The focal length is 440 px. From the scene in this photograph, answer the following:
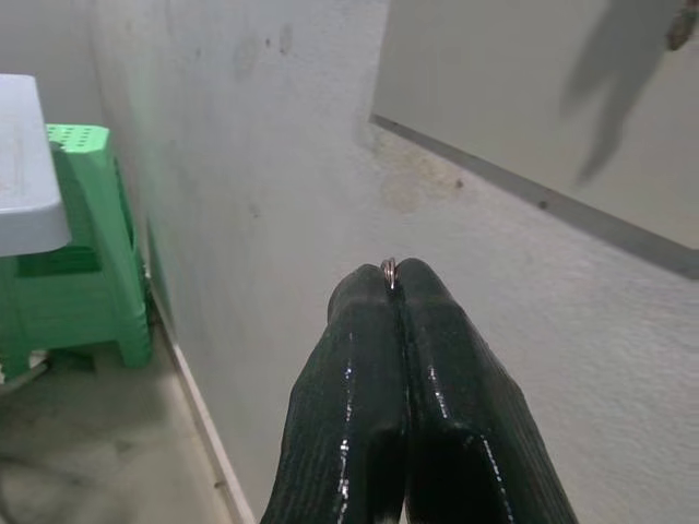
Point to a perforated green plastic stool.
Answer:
(83, 251)

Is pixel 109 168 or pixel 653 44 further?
pixel 109 168

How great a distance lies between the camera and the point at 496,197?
0.224 meters

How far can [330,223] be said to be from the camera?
373 mm

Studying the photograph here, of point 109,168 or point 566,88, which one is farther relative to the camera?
point 109,168

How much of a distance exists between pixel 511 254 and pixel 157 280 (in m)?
1.132

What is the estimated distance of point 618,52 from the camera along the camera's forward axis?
16.4 centimetres

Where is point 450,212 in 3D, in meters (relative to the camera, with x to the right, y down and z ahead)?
(0.056, -0.023, 0.254)

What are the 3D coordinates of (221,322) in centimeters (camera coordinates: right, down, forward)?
(-21.7, 11.6, 73.8)

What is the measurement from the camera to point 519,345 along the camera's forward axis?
0.228m

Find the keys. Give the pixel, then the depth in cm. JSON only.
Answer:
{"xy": [389, 268], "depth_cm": 9.9}

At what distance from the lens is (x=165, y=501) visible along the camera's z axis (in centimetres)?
85.8

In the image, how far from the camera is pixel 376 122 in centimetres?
29.8

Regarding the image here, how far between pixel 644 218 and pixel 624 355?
0.189 feet

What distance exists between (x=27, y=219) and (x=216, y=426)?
0.610 meters

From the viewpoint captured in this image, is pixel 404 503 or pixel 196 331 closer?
pixel 404 503

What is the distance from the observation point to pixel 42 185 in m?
0.435

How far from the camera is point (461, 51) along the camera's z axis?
8.88 inches

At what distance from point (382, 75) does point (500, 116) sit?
100 millimetres
